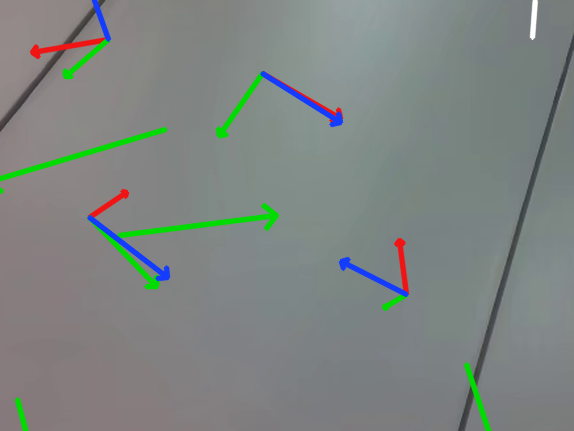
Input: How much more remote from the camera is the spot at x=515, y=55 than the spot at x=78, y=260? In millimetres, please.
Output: approx. 171 millimeters
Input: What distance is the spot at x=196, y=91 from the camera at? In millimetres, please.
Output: approx. 627 millimeters
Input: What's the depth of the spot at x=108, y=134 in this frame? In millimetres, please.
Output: approx. 593 millimeters
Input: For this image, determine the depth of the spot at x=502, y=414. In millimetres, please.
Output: approx. 554 millimeters
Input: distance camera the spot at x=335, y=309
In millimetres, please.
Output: approx. 566 millimeters
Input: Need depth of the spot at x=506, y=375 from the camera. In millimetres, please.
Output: approx. 569 millimeters
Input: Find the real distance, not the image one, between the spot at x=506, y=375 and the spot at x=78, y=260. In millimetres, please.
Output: approx. 308 millimeters
